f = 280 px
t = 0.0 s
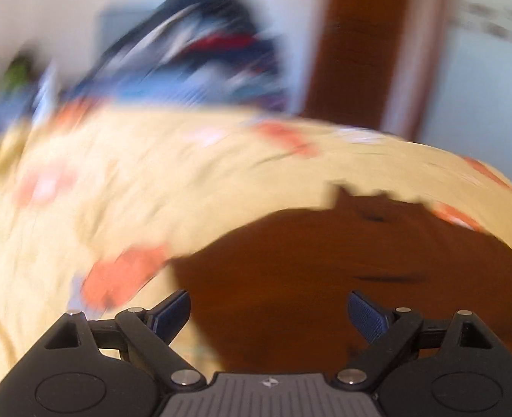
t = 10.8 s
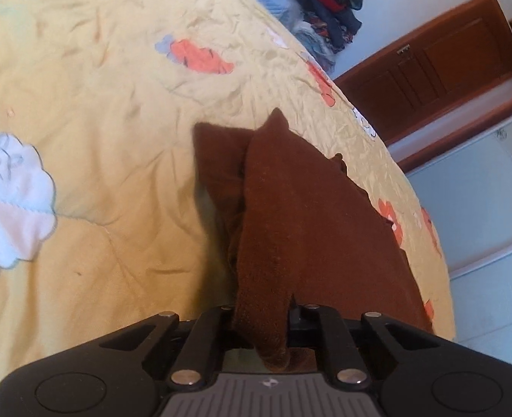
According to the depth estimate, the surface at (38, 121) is 12.1cm from the camera.
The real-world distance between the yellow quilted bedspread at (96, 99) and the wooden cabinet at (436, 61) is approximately 270.0cm.
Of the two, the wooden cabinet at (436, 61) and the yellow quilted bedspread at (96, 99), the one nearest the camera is the yellow quilted bedspread.
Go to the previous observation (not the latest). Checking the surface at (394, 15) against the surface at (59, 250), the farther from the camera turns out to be the surface at (394, 15).
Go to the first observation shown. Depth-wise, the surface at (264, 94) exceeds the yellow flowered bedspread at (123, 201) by 158.6cm.
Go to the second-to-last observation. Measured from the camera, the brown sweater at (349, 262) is 24.0cm away.
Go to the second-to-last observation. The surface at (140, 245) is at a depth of 22.8cm.
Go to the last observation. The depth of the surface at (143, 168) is 16.5cm.
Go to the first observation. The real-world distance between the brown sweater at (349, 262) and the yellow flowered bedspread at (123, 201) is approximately 23.2cm.
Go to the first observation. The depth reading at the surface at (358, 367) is 6.0cm.
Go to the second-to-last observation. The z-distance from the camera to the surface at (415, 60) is 193.7cm.
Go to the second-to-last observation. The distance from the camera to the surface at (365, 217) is 30.5cm.
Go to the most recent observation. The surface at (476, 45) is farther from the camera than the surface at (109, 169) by 148.2cm.
